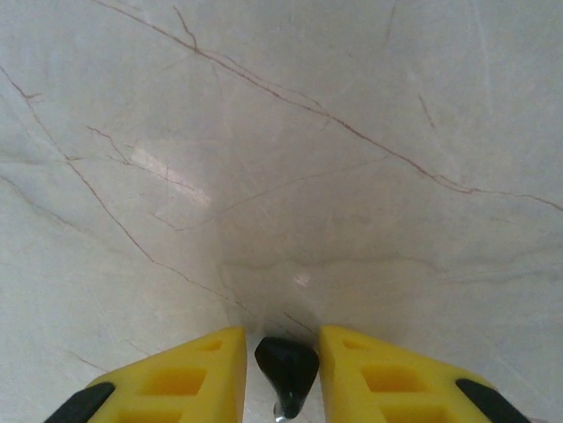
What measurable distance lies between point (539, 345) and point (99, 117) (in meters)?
0.114

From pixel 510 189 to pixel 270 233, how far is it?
1.97 inches

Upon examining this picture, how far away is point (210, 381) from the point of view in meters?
0.064

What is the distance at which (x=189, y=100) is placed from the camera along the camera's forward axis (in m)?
0.070

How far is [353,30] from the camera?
2.41 inches

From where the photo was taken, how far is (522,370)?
0.089 meters

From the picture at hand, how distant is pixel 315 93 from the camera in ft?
0.218

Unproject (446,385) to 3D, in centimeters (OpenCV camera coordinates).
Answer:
(2.9, 3.1, 6.1)

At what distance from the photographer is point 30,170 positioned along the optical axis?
81mm

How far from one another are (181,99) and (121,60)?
14 millimetres

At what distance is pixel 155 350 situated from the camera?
0.334ft

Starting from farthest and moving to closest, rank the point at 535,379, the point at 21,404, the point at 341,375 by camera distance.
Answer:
the point at 21,404 → the point at 535,379 → the point at 341,375

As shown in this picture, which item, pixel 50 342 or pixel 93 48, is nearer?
pixel 93 48

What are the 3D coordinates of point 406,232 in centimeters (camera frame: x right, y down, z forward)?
(2.7, 0.4, 7.6)

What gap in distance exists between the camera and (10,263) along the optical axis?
94 millimetres

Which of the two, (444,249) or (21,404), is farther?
(21,404)

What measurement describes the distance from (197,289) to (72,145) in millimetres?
45

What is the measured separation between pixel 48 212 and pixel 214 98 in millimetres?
52

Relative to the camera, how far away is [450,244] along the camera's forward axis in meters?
0.076

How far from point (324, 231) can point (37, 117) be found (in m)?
0.068

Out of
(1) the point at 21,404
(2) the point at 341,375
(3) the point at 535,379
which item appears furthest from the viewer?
(1) the point at 21,404

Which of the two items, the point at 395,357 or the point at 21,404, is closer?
the point at 395,357

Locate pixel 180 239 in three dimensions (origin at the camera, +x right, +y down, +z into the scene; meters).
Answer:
(-0.024, 0.007, 0.084)
